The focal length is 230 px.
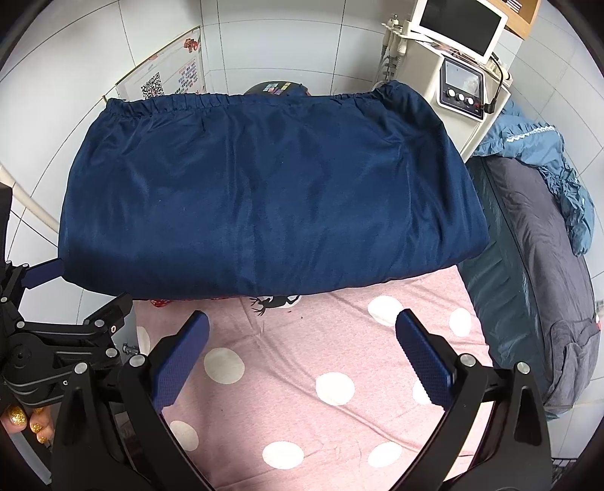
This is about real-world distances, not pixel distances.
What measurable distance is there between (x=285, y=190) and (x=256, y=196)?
0.029m

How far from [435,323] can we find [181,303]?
519 mm

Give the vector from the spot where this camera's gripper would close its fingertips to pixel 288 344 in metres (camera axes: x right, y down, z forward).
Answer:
(-0.019, 0.138, 0.259)

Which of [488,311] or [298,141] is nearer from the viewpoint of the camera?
[298,141]

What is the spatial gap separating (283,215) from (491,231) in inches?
44.91

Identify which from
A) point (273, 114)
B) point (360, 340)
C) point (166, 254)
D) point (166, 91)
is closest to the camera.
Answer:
point (166, 254)

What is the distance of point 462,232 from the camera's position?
24.1cm

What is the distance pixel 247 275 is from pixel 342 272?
0.305 feet

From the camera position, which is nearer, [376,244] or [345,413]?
[376,244]

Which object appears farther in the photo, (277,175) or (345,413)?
(345,413)

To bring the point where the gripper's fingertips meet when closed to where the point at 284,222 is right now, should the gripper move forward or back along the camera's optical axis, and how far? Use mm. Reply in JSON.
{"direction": "forward", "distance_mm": 86}

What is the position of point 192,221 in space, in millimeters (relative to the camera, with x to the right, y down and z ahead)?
(-98, -22, 200)

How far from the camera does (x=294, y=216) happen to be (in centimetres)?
21.7

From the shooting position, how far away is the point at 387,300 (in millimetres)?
430

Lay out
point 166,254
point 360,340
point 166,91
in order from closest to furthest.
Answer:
point 166,254, point 360,340, point 166,91

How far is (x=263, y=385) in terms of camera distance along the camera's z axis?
354 mm

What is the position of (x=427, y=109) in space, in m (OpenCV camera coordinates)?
(0.189, -0.201, 0.263)

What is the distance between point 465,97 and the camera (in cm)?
51.8

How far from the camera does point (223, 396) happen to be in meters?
0.340

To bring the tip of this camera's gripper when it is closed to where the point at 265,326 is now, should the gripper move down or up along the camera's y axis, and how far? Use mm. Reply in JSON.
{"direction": "down", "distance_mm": 108}

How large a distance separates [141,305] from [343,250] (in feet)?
1.380

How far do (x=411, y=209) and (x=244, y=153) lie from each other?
19.9cm

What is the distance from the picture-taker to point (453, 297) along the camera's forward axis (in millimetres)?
441

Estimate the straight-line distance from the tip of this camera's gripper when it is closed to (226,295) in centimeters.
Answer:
11.9

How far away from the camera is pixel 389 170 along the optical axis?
261 millimetres

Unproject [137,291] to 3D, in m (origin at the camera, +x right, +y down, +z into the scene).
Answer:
(-0.173, 0.049, 0.204)

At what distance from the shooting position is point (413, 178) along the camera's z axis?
27.2 centimetres
